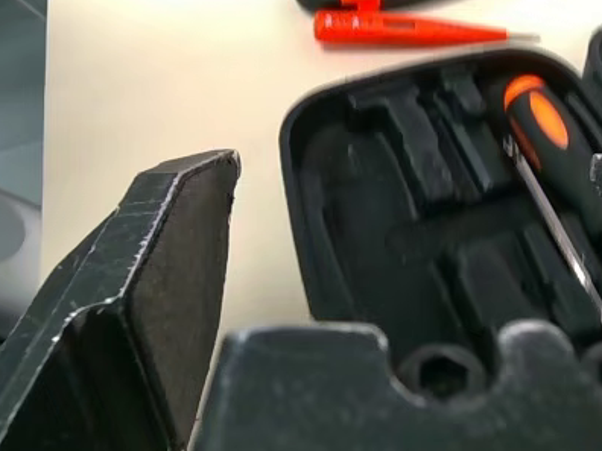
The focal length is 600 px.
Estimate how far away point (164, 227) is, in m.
0.067
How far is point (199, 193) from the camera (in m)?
0.082
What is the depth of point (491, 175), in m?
0.246
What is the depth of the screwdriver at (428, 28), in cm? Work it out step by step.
Real size: about 9.9 cm
Endpoints: (315, 28), (503, 28)
Apparent size = 503 - 315 = 188 px
Depth = focal length * real size / apparent size = 600 * 9.9 / 188 = 31.6 cm
